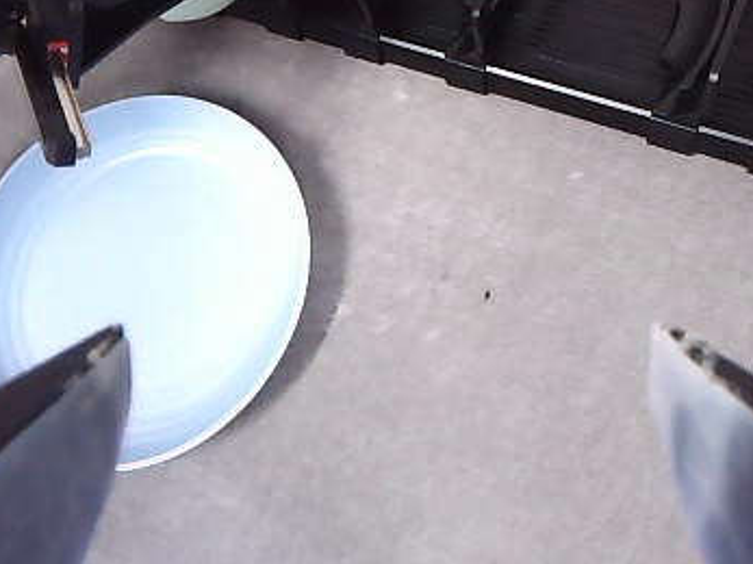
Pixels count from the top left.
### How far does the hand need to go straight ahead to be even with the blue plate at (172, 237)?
38.1 centimeters

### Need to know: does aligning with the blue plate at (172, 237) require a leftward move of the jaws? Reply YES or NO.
YES

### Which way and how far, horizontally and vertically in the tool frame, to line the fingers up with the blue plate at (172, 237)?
13.0 centimeters to the left and 15.9 centimeters down

